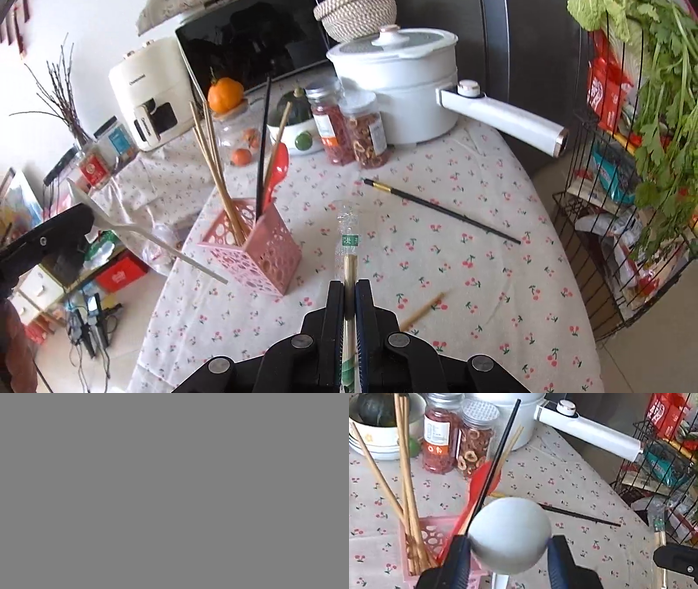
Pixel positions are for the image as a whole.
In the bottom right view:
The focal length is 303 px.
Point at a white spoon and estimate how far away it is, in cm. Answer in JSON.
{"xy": [510, 535], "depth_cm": 12.0}
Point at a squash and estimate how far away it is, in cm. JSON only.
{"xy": [378, 403], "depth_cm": 46.2}
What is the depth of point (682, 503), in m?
0.572
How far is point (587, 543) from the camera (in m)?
0.447
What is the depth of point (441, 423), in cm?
44.8
